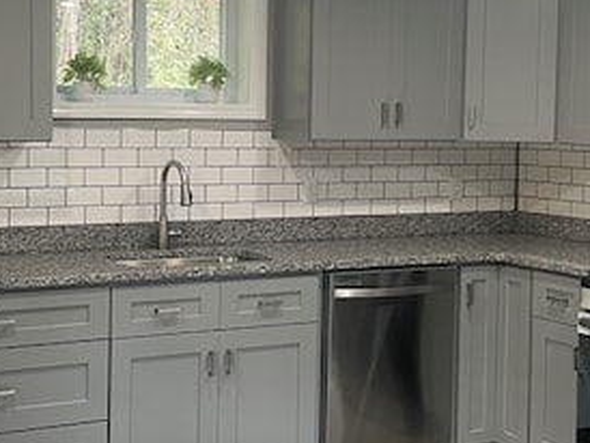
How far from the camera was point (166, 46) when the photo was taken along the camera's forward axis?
4.49 metres

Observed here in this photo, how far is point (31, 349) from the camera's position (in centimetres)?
352

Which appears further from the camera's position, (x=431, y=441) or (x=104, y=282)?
(x=431, y=441)

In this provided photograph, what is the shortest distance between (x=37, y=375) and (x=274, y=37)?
6.14 feet

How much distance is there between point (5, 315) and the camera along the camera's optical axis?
3464mm

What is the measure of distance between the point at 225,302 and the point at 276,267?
0.25m

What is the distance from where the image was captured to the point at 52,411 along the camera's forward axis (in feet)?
11.8

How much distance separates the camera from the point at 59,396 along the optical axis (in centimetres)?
359

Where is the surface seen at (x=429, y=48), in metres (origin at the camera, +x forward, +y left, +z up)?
(4.61, -0.60, 0.77)

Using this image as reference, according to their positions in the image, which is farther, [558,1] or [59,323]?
[558,1]

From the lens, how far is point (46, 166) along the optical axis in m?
4.13

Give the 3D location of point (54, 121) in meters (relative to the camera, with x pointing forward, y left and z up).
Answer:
(4.12, 0.98, 0.41)

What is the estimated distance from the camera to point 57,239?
164 inches

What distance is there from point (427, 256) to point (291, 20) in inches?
46.0

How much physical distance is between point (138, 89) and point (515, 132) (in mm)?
1691

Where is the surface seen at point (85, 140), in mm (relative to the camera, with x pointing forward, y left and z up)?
(4208, 871, 335)

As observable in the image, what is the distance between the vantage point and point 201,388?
12.7ft

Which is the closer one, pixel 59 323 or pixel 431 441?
pixel 59 323

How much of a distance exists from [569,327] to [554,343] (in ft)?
0.35

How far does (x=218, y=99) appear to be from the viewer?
179 inches

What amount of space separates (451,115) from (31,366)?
7.31 feet
